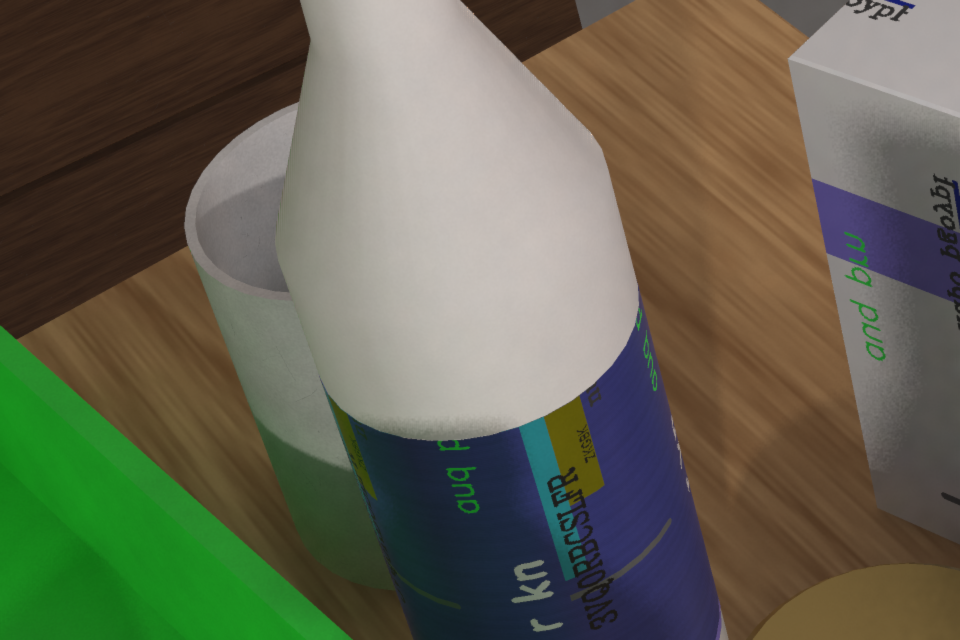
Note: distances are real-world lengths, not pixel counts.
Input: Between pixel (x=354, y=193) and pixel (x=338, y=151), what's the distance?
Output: Somewhere around 0.9 centimetres.
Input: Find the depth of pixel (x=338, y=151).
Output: Close to 65.0 centimetres.
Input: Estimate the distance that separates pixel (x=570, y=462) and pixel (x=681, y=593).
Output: About 6.6 centimetres.
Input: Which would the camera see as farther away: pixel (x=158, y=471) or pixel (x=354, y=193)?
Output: Pixel (x=158, y=471) is the more distant one.
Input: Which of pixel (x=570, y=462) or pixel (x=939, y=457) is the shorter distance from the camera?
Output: That would be pixel (x=570, y=462).
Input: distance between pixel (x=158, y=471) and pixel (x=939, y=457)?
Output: 20.4 centimetres or so.
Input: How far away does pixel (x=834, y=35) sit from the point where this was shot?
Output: About 74.1 centimetres.
